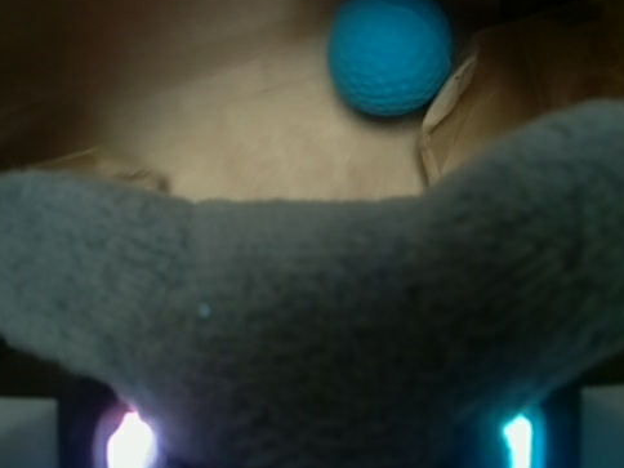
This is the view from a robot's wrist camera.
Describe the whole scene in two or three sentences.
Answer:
A large, fuzzy gray item fills much of the view close to the camera. Behind it are a blue textured ball and a brown, papery or cardboard-like surface with a torn or folded edge. The scene is dim, with bright glowing lights near the bottom left and bottom right.
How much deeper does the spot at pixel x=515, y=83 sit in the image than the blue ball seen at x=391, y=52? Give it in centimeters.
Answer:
2.5
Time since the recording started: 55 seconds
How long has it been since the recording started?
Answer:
55 seconds
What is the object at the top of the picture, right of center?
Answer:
A blue textured ball
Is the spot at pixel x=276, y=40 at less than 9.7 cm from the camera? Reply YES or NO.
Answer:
NO
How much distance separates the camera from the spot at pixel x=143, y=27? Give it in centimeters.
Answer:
13.7
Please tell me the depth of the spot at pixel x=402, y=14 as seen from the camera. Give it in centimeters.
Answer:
12.7
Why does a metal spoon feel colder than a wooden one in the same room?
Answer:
Metal conducts heat away from your hand faster than wood does.
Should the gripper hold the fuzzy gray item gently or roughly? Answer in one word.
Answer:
Gently
